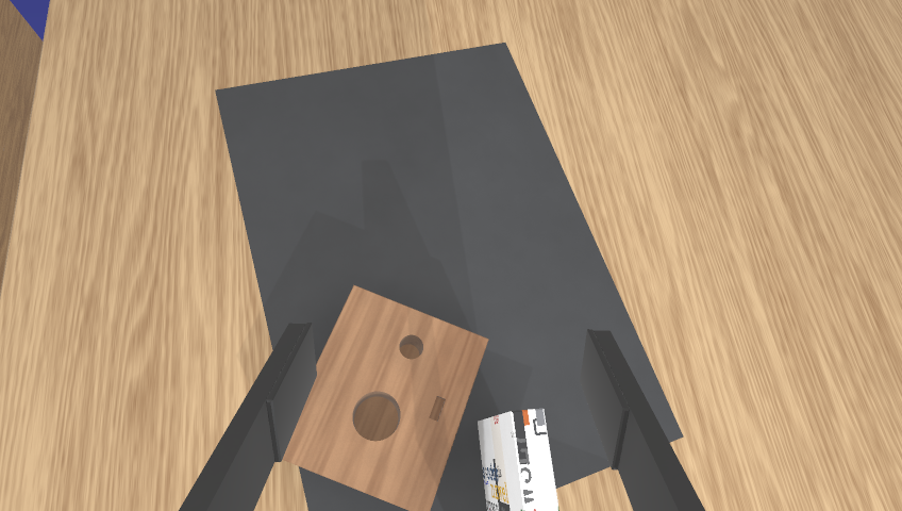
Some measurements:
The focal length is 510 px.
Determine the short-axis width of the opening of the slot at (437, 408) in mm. 6
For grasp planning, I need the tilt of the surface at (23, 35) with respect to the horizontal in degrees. 90
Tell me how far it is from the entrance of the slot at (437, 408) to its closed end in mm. 4
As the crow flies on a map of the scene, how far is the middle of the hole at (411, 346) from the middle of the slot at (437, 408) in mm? 42
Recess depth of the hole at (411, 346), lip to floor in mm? 31
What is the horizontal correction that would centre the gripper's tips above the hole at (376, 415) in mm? 18
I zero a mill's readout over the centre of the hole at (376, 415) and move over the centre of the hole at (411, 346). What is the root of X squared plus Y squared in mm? 47
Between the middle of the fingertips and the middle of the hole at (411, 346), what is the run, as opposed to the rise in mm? 39
